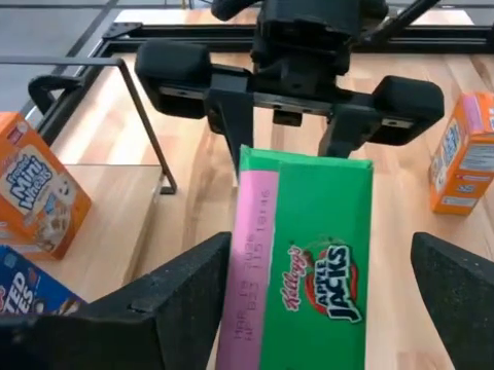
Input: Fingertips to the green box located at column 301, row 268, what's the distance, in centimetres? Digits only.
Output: 2.6
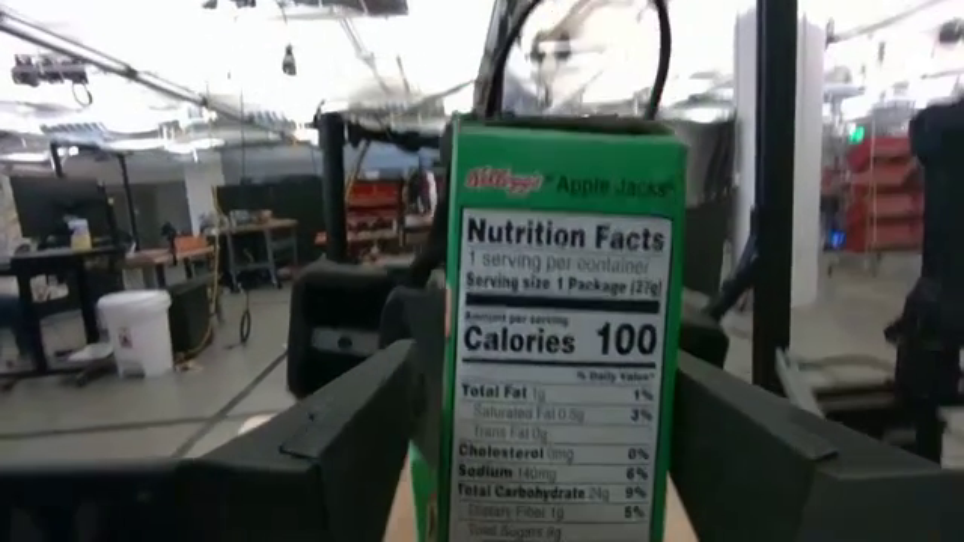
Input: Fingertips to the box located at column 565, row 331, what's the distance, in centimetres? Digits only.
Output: 2.8
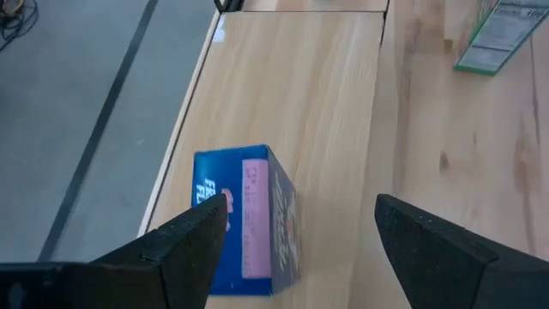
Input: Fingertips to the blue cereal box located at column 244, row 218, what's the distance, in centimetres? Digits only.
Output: 3.2
